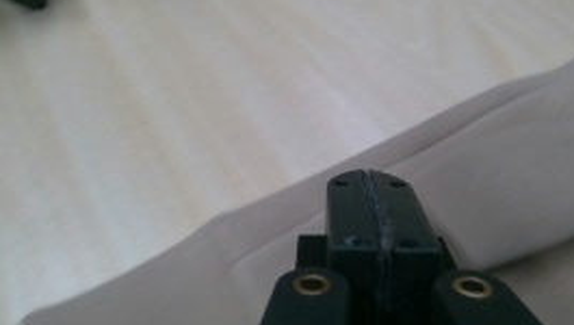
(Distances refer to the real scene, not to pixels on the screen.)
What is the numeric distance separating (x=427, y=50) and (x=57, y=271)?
0.15 metres

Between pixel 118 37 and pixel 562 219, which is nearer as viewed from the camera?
pixel 562 219

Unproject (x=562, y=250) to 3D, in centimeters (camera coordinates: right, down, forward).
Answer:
(6.7, 2.1, 10.9)

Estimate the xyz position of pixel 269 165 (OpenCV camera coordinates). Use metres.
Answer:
(-0.005, 0.001, 0.158)

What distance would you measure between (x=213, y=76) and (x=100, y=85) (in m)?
0.04

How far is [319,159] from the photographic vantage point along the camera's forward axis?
0.512 ft

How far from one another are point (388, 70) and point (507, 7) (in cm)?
5.7

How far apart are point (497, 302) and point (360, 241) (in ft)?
0.07

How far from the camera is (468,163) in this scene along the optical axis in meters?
0.13

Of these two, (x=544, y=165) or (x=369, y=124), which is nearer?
(x=544, y=165)

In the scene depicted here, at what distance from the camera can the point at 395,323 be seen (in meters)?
0.07

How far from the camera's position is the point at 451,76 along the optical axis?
0.545 ft

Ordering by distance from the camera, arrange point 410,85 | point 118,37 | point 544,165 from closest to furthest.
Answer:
point 544,165 → point 410,85 → point 118,37

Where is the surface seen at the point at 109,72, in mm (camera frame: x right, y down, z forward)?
(-70, -35, 192)

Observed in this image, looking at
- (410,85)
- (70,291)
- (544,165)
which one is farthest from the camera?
(410,85)

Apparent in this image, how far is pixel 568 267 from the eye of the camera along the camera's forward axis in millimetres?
106

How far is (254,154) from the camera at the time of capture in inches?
6.32

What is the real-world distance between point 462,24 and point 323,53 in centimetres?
5.4

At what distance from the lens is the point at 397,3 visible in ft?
0.62

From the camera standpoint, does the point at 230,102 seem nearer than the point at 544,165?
No

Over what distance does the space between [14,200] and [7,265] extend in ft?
0.08

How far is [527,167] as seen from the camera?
0.409 feet

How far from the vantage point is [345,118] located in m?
0.16
